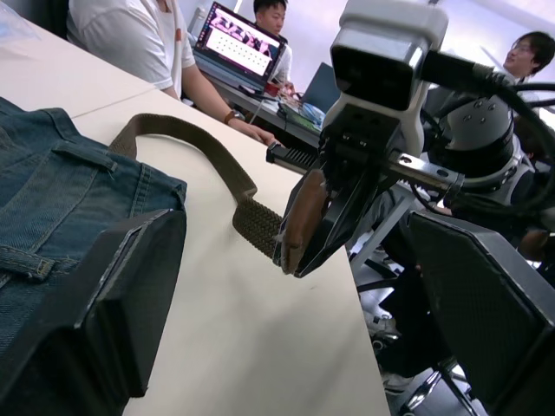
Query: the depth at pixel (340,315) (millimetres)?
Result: Its depth is about 327 millimetres.
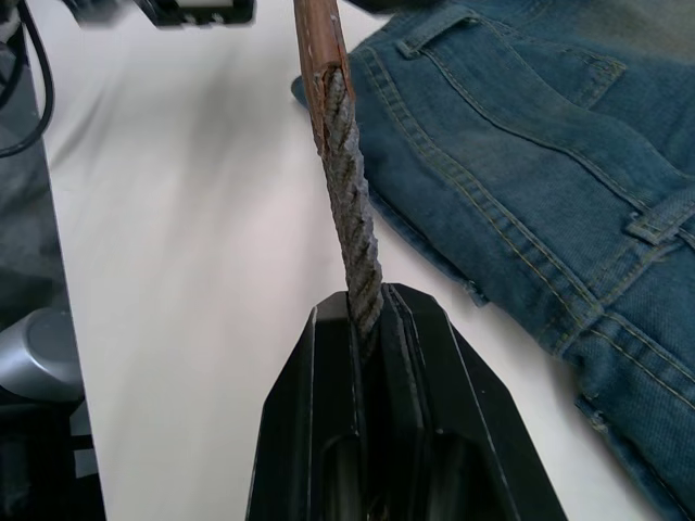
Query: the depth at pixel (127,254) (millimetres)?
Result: Its depth is about 261 millimetres.
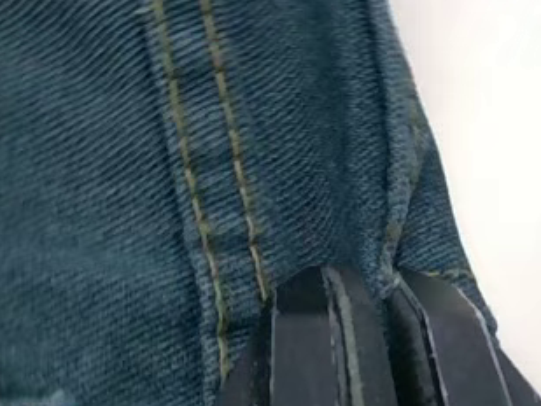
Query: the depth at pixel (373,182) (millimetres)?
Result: Its depth is about 104 millimetres.
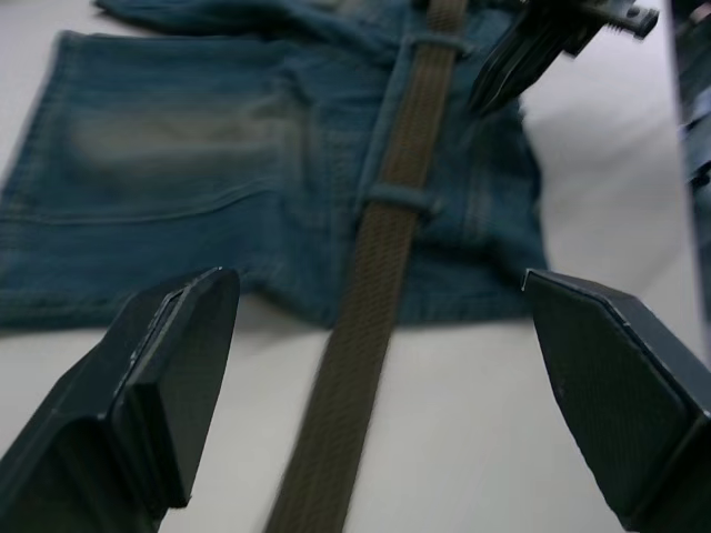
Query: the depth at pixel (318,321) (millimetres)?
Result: Its depth is about 219 millimetres.
